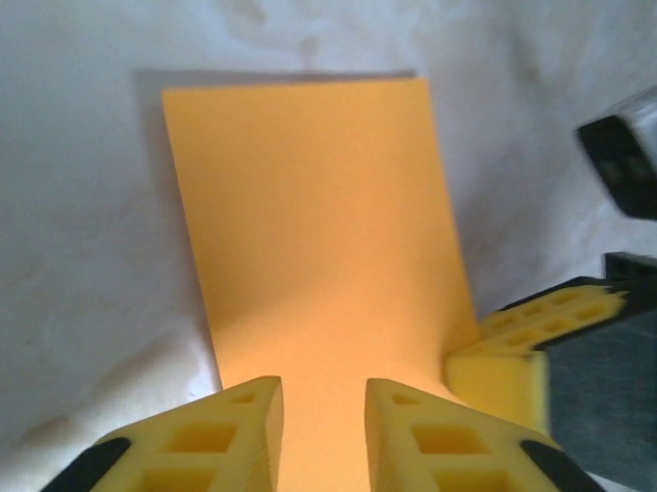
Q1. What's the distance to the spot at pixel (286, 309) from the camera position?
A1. 12.5 cm

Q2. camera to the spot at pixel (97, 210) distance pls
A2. 9.2 cm

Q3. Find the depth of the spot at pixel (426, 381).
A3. 15.7 cm

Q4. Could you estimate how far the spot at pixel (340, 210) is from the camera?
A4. 13.4 cm

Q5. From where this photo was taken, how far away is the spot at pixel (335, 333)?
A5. 13.6 cm

